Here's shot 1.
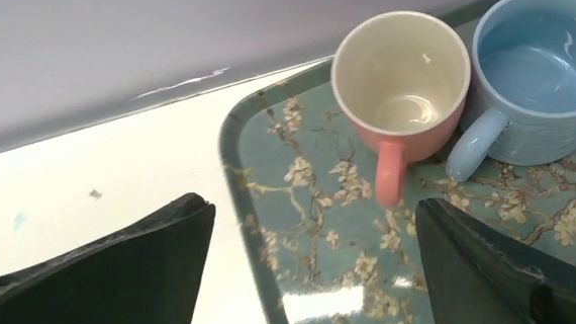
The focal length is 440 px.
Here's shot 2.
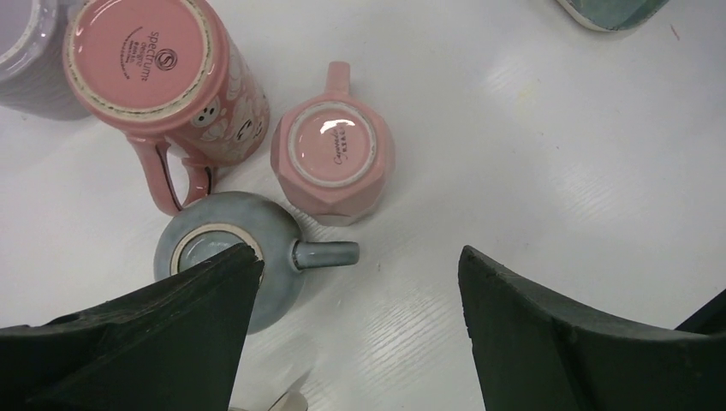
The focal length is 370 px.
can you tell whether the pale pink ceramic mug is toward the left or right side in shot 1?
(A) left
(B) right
B
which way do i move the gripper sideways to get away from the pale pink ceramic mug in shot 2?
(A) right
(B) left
A
